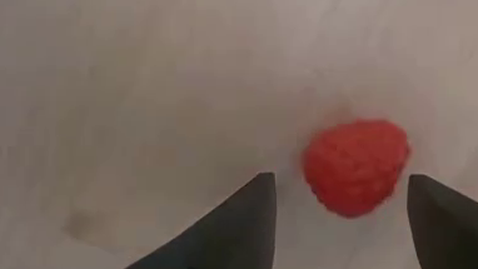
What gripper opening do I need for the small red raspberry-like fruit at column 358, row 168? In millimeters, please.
28 millimeters
